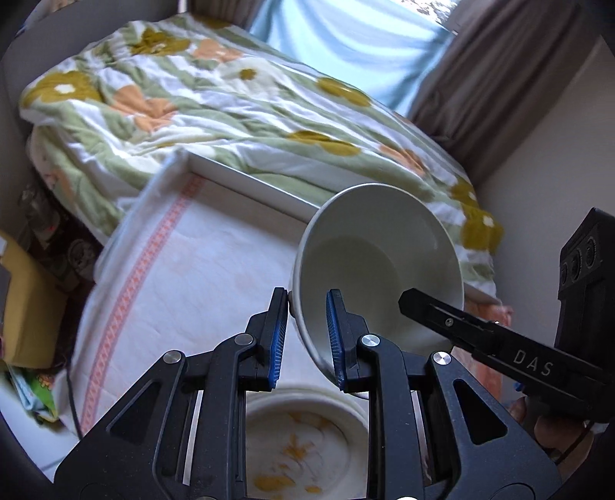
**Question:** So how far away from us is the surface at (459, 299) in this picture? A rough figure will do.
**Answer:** 12 centimetres

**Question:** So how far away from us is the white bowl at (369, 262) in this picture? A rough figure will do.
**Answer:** 16 centimetres

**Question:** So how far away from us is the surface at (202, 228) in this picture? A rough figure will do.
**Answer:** 27 centimetres

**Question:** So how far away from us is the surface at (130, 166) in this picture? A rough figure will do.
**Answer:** 40 centimetres

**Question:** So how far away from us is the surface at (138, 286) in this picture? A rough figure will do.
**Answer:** 21 centimetres

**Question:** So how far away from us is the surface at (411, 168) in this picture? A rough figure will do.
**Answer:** 82 centimetres

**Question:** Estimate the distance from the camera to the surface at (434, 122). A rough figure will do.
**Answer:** 109 centimetres

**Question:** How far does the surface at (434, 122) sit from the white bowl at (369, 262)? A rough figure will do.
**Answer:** 133 centimetres

